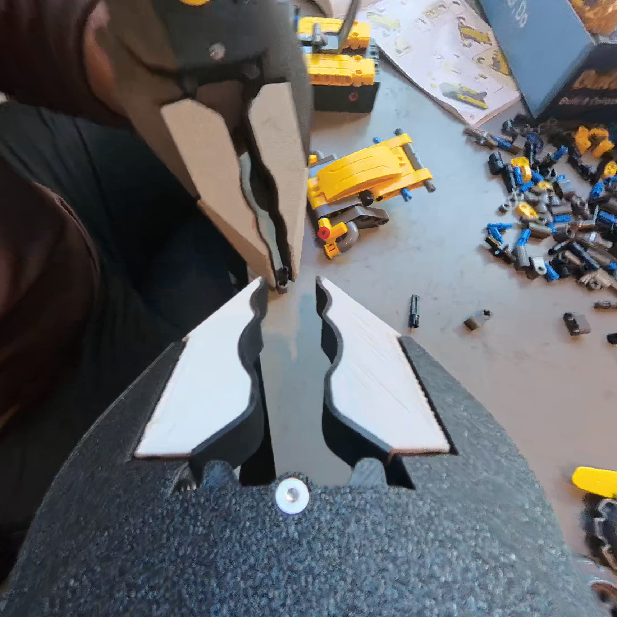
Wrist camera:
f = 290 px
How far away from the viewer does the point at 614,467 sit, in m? 0.168 m
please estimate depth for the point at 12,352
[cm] 19.5 cm
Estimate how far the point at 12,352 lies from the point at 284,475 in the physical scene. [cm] 21.0 cm
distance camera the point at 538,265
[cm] 20.4 cm
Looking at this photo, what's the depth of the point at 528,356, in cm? 18.8 cm
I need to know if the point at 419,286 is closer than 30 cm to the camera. Yes
